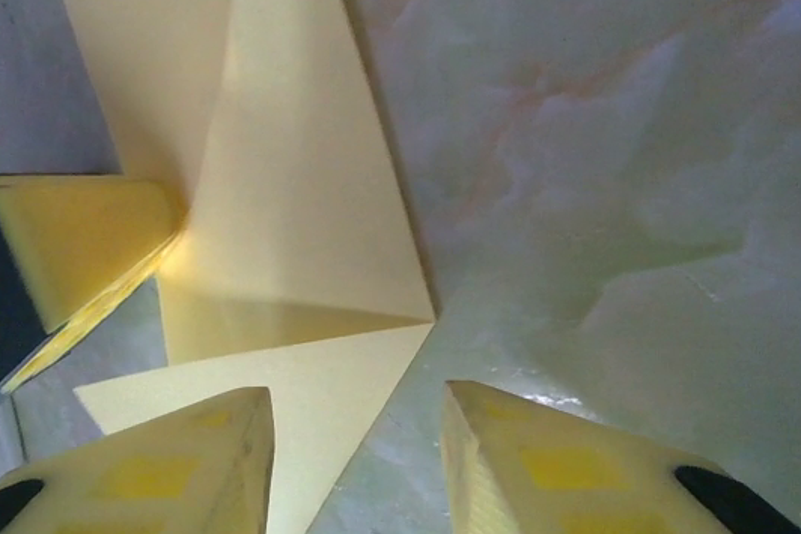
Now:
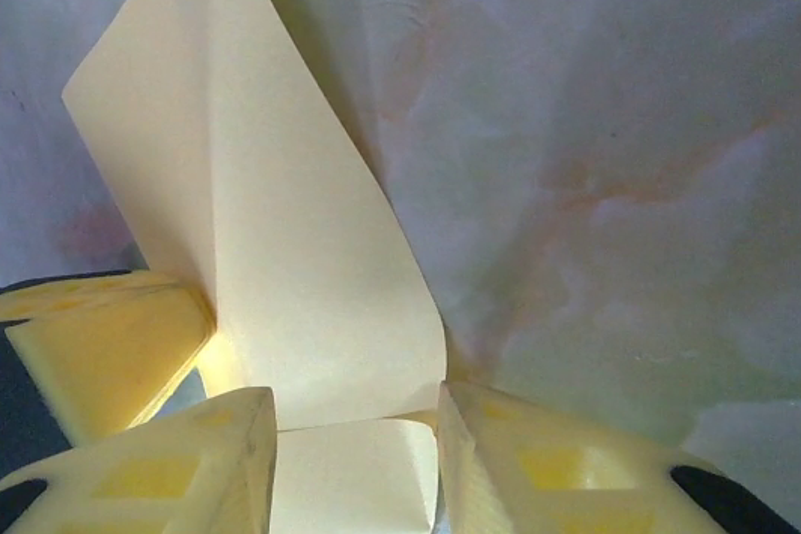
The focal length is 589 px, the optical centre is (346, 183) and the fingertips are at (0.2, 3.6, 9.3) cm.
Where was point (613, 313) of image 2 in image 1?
[545, 198]
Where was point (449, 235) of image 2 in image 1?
[416, 133]
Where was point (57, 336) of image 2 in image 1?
[35, 210]
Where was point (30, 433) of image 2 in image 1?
out of view
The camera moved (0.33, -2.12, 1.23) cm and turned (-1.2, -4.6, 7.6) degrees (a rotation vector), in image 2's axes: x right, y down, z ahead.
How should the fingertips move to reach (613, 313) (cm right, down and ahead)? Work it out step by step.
Same point in image 1: (545, 198)
Lens distortion: small
With the camera's turn undone = (545, 198) rotated by (1.2, 4.6, -7.6) degrees = (599, 155)
Shift in y = 155 − 313 = -158 px
Pixels from centre = 155 − 183 = -28 px
Depth = (focal length × move down − pixels from centre × move ahead) ÷ shift = (589 × (-2.12) − (-28) × 1.23) ÷ (-158) = (-1248.68 − (-34.44)) ÷ (-158) = -1214.24 ÷ (-158) = 7.7 cm
Right of the camera = (x − centre x) × depth ÷ focal length = (613 − 346) × 7.7 ÷ 589 = 3.5 cm
Down from the camera = (y − centre y) × depth ÷ focal length = (313 − 183) × 7.7 ÷ 589 = 1.7 cm
Offset = (right, down, depth) − fingertips = (3.5, 1.7, 7.7) − (0.2, 3.6, 9.3) = (3.3, -1.9, -1.6) cm
Between the fingers? no
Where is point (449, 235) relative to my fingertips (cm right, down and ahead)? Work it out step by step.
Same point in image 1: (416, 133)
Lens distortion: small
With the camera's turn undone = (416, 133) rotated by (1.2, 4.6, -7.6) degrees = (456, 108)
Shift in y = 108 − 235 = -127 px
Pixels from centre = 108 − 183 = -75 px
Depth = (focal length × move down − pixels from centre × move ahead) ÷ shift = (589 × (-2.12) − (-75) × 1.23) ÷ (-127) = (-1248.68 − (-92.25)) ÷ (-127) = -1156.43 ÷ (-127) = 9.1 cm
Right of the camera = (x − centre x) × depth ÷ focal length = (449 − 346) × 9.1 ÷ 589 = 1.6 cm
Down from the camera = (y − centre y) × depth ÷ focal length = (235 − 183) × 9.1 ÷ 589 = 0.8 cm
Offset = (right, down, depth) − fingertips = (1.6, 0.8, 9.1) − (0.2, 3.6, 9.3) = (1.4, -2.8, -0.2) cm
Between the fingers? no
